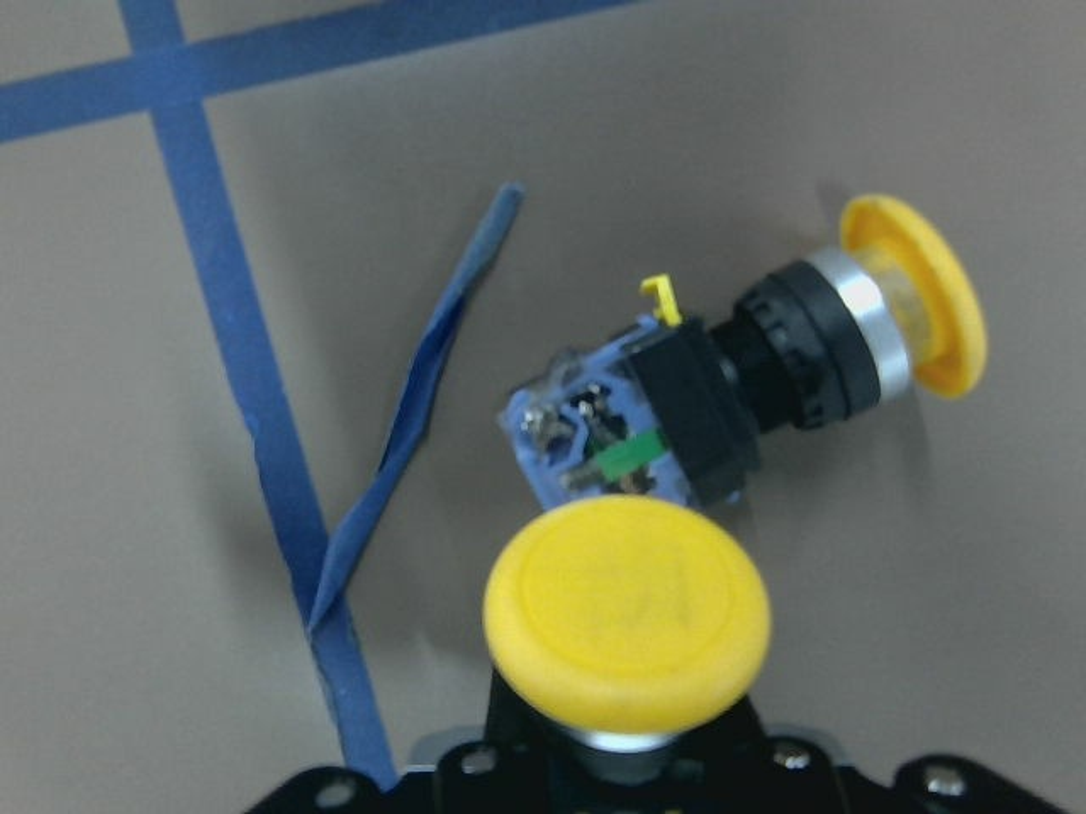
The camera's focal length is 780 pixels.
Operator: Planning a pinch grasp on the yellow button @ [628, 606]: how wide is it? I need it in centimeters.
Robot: 4.5 cm
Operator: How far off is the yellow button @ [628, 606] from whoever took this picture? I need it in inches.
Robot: 4.7 in
